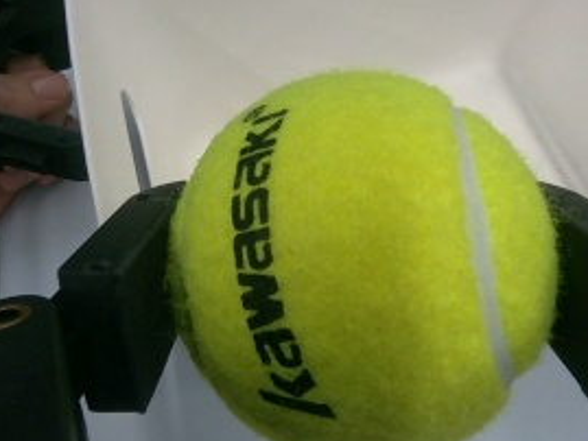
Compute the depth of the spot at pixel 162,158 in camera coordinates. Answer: roughly 0.253 metres
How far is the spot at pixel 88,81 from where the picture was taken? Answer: roughly 0.168 metres
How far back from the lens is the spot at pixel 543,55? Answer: roughly 0.302 metres
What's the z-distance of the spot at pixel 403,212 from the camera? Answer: roughly 0.063 metres
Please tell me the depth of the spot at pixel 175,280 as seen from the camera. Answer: roughly 0.086 metres
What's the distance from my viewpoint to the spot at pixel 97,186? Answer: roughly 0.145 metres
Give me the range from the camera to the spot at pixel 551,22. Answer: roughly 0.291 metres
